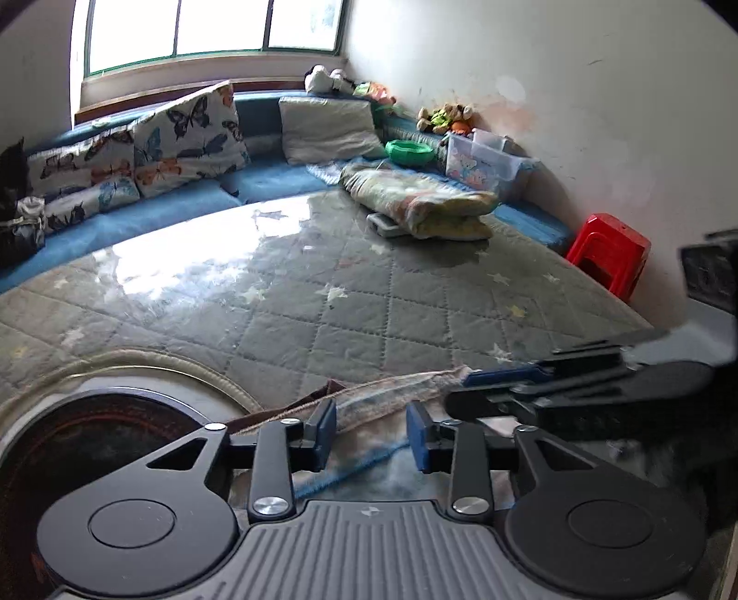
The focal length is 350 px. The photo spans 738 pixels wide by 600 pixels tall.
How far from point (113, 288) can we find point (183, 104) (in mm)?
1543

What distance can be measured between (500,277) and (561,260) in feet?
0.509

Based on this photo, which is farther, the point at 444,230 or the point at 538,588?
the point at 444,230

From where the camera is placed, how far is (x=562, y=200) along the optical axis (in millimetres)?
1480

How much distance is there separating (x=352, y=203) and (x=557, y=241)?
1.194 meters

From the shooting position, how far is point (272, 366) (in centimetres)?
23.6

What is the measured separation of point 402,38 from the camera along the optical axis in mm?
1792

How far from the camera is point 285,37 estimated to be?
194.9cm

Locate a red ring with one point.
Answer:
[92, 443]

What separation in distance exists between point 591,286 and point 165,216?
4.299ft

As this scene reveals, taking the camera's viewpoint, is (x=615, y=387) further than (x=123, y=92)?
No

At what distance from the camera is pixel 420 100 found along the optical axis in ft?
6.341

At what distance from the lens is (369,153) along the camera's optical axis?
175.4cm

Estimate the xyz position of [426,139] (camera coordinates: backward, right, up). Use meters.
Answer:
(-1.778, 0.318, 1.080)

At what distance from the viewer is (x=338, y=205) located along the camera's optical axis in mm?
465

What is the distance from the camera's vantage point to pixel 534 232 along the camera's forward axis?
1.292 meters

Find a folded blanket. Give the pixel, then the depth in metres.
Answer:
(425,203), 0.378 metres

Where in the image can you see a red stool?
[609,254]

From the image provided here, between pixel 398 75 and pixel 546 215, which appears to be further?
pixel 398 75

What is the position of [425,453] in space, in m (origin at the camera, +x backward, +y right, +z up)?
(-0.098, 0.016, -0.039)
